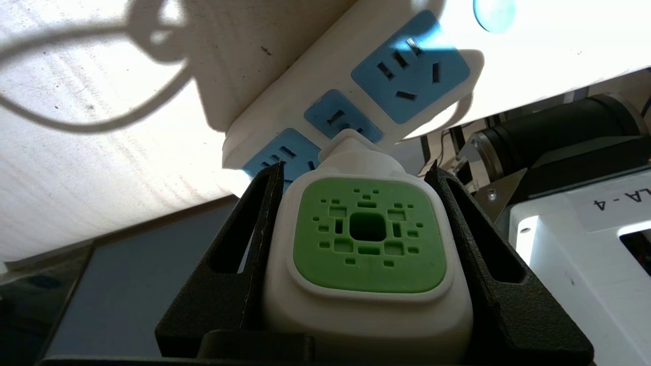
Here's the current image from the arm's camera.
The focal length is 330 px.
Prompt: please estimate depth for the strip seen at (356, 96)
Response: 0.135 meters

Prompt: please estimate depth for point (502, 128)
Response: 0.436 meters

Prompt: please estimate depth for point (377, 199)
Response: 0.086 meters

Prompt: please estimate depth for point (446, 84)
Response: 0.134 meters

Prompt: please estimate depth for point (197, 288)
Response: 0.072 meters

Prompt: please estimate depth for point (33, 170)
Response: 0.188 meters

